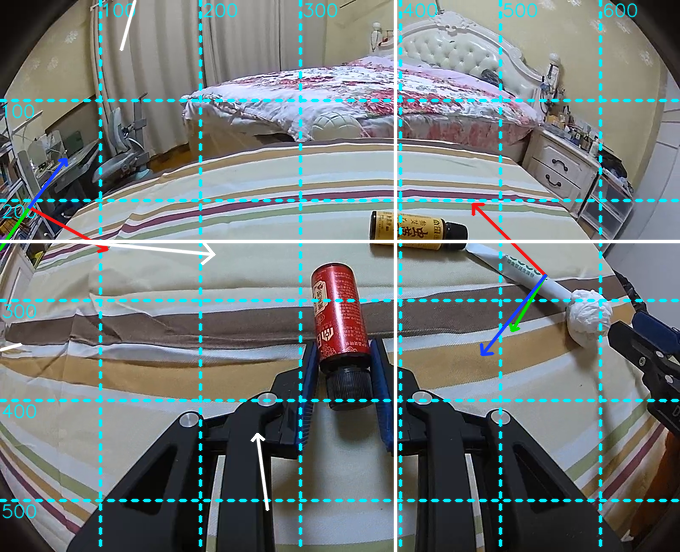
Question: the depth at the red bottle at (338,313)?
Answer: 11.5 centimeters.

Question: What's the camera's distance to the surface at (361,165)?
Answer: 26.9 centimeters.

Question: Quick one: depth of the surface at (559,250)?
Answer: 19.0 centimeters.

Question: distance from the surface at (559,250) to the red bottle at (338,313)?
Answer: 23.3 centimeters.

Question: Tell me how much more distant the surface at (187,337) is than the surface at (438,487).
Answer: 9.4 centimeters.

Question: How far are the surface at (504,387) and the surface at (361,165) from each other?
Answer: 25.4 centimeters.

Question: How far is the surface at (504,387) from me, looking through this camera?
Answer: 11.9 centimeters.

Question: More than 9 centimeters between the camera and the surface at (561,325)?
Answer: Yes.

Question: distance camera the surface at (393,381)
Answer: 8.7 centimeters.

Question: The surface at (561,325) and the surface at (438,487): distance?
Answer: 17.1 centimeters.

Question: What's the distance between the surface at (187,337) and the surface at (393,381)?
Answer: 12.3 centimeters.

